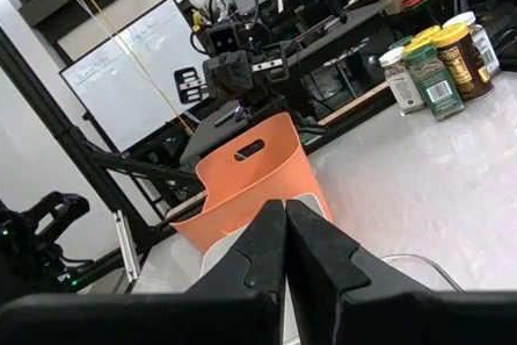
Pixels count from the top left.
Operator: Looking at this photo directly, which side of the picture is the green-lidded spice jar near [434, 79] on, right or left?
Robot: Right.
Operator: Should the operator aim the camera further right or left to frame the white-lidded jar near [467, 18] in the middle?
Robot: Right.
